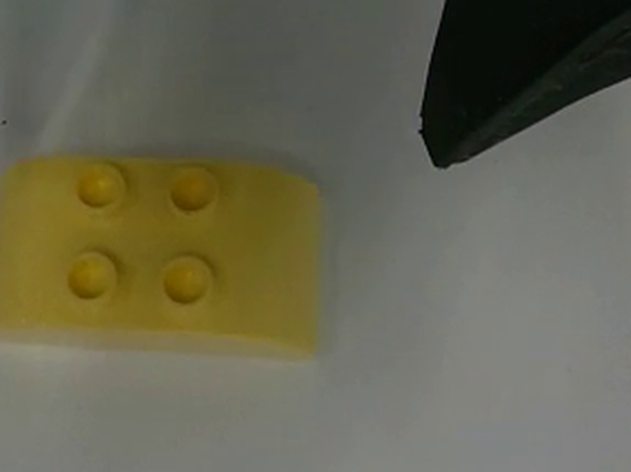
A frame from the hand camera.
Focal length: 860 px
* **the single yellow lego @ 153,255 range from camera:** 145mm.
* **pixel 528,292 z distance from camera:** 169mm.
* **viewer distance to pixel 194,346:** 153mm.
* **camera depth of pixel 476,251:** 171mm.
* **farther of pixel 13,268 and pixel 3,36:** Pixel 3,36.
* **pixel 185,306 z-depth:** 142mm.
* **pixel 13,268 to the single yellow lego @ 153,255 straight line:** 26mm.
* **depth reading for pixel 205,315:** 144mm.
